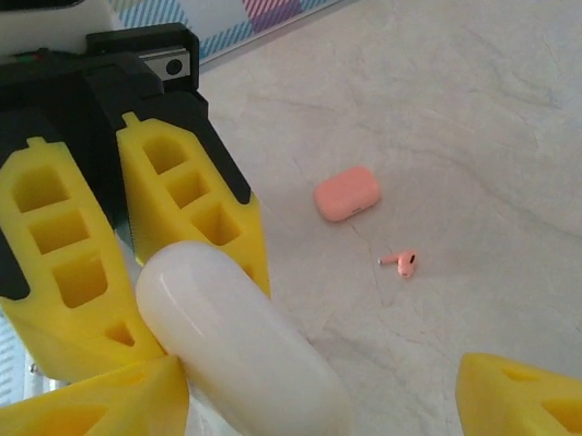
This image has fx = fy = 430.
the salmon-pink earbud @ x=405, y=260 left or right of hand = right
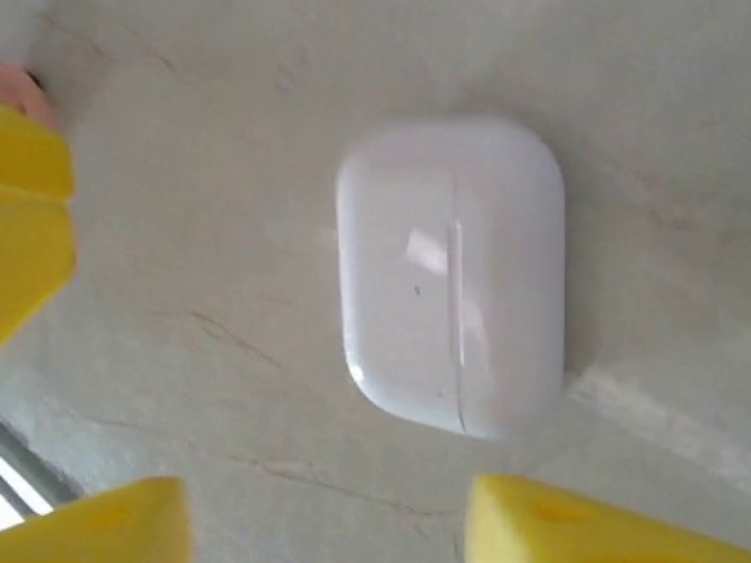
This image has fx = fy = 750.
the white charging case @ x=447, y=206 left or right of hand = right
